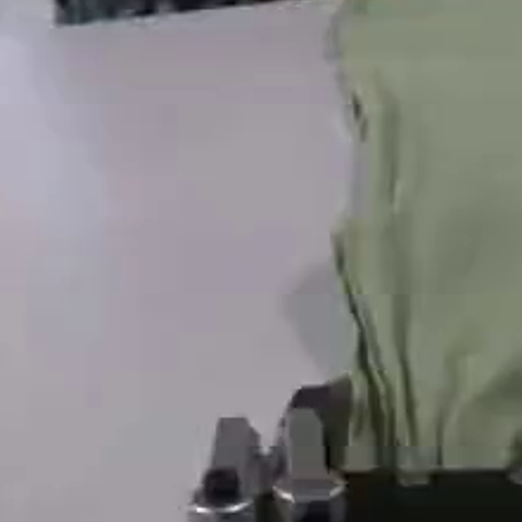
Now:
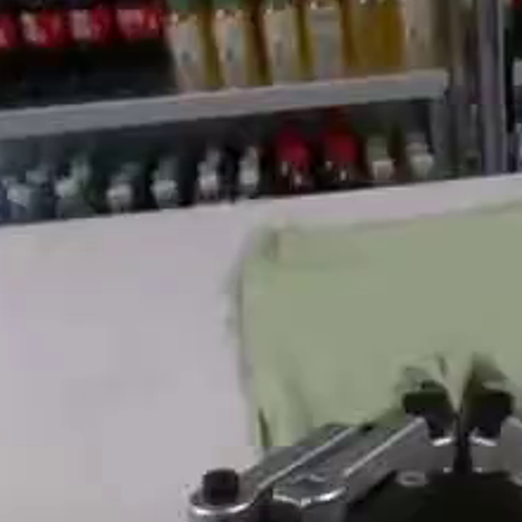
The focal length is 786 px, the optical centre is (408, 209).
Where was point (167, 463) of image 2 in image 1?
[245, 178]
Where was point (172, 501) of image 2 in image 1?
[248, 200]
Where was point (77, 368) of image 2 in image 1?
[170, 120]
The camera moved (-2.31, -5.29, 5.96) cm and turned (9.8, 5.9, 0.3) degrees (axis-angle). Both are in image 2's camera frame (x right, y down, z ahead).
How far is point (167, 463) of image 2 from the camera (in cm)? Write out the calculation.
In image 1: (245, 178)
Lens distortion: small
With the camera's turn undone = (245, 178) rotated by (-9.8, -5.9, -0.3) degrees = (157, 315)
Shift in y = 315 - 463 = -148 px
Pixels from centre = 315 - 209 = 106 px
Depth = (focal length · move down - pixels from centre · move ahead) / shift = (786 · (-5.29) - 106 · 5.96) / (-148) = (-4157.94 - 631.76) / (-148) = -4789.7 / (-148) = 32.4 cm
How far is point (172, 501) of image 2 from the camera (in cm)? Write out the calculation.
In image 1: (248, 200)
Lens distortion: small
With the camera's turn undone = (248, 200) rotated by (-9.8, -5.9, -0.3) degrees = (159, 338)
Shift in y = 338 - 501 = -163 px
Pixels from centre = 338 - 209 = 129 px
Depth = (focal length · move down - pixels from centre · move ahead) / shift = (786 · (-5.29) - 129 · 5.96) / (-163) = (-4157.94 - 768.84) / (-163) = -4926.78 / (-163) = 30.2 cm
